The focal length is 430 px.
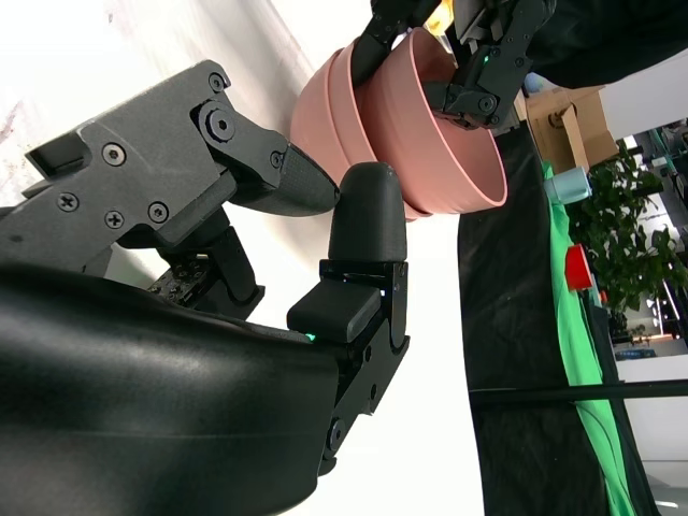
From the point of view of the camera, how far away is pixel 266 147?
0.099 metres

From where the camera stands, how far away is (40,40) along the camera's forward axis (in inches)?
6.68

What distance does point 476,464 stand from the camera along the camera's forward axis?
502mm

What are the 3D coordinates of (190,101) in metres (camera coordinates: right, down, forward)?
(-0.030, -0.031, 0.082)

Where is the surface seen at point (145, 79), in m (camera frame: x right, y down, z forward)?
(-0.101, -0.091, 0.211)

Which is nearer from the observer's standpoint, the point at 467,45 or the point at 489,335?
the point at 467,45

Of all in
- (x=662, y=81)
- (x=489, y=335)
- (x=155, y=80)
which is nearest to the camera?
(x=155, y=80)

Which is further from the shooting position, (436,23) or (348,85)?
(436,23)

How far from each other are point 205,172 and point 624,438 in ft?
3.659

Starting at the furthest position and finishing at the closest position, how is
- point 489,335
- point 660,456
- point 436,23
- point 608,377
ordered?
point 660,456 > point 608,377 > point 489,335 > point 436,23

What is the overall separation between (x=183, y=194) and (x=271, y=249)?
0.603 ft

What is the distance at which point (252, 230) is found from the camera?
253 mm

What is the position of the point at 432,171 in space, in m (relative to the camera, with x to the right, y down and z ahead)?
(0.051, -0.053, 0.253)

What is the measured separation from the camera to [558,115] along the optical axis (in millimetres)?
1738

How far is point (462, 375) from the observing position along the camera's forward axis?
0.538 metres

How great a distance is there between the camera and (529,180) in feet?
3.155

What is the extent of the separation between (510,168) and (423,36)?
0.798 metres

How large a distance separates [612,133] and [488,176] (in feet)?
7.318

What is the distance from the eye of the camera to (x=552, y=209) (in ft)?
3.082

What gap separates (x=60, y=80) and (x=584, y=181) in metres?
1.011

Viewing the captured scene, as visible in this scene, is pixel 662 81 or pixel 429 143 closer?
pixel 429 143

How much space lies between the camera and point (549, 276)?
2.706ft

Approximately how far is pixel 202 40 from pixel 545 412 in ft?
2.581
